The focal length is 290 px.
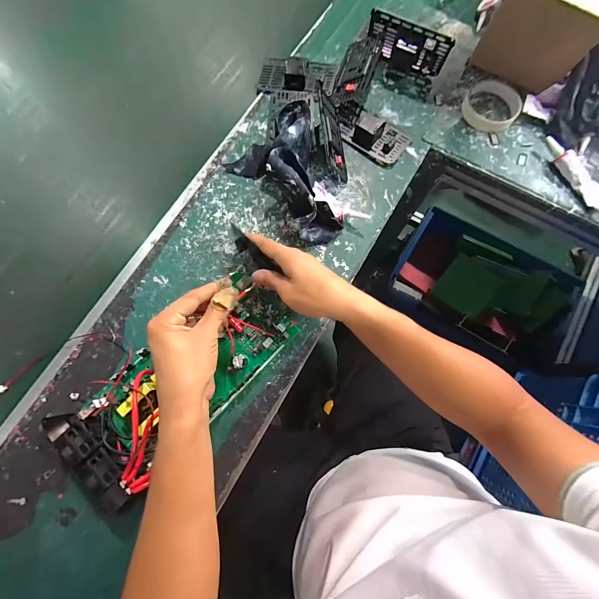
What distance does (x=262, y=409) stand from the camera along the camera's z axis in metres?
0.373

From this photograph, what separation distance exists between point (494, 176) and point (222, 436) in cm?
54.5

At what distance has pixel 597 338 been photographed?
93.7cm

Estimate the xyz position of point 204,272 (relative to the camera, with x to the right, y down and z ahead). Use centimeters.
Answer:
(-13.5, -3.8, 41.1)

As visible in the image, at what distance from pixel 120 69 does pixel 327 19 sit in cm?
50.2

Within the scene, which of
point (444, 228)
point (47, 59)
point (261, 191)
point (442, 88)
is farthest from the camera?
point (444, 228)

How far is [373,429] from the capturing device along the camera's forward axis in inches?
19.93

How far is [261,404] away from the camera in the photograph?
0.374m

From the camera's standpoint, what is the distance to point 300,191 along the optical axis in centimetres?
37.0

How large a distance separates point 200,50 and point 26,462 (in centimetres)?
90.7

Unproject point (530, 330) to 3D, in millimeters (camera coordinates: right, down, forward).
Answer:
(749, 99, 935)

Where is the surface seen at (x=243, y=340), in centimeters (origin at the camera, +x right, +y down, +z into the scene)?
(-7.6, 5.4, 38.7)

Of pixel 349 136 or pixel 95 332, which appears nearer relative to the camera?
pixel 95 332

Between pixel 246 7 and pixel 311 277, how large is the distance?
0.782 m

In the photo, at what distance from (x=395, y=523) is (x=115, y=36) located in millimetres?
1047

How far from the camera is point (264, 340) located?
0.386m

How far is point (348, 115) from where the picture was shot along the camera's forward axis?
467mm

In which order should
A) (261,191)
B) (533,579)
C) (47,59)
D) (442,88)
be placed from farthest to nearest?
(47,59)
(442,88)
(261,191)
(533,579)

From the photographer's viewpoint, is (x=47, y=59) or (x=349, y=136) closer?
(x=349, y=136)

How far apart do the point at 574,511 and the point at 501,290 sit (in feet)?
2.845

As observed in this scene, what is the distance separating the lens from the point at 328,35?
20.00 inches

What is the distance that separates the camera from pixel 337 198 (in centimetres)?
44.0

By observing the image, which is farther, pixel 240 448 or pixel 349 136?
pixel 349 136
